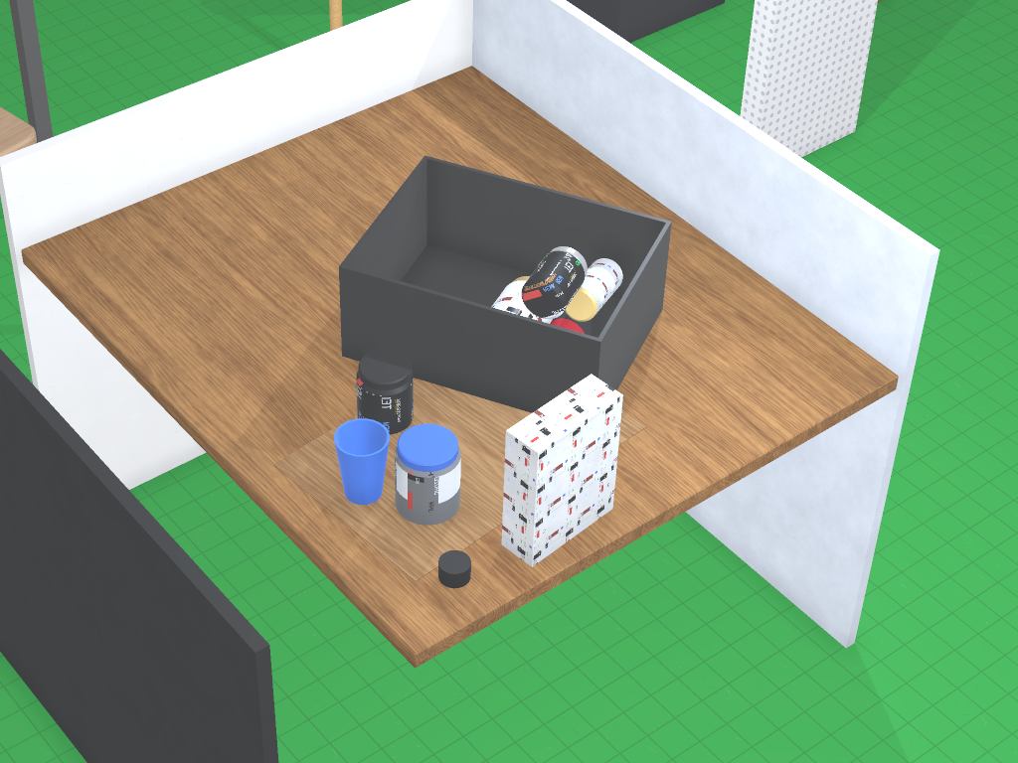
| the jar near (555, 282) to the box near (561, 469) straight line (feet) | 1 |
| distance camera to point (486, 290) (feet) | 10 |
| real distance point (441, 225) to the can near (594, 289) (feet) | 1 |
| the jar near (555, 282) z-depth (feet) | 9 |
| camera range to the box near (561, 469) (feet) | 9 |
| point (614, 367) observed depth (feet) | 9 |
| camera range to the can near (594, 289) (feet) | 10 |
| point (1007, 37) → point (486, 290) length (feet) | 7 |
